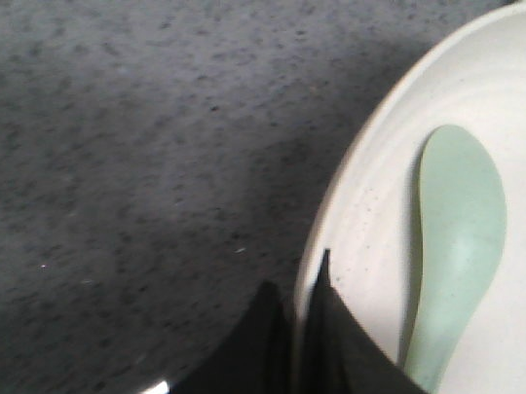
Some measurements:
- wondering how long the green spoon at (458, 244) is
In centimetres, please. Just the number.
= 8.6
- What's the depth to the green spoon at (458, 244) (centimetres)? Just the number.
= 17.4
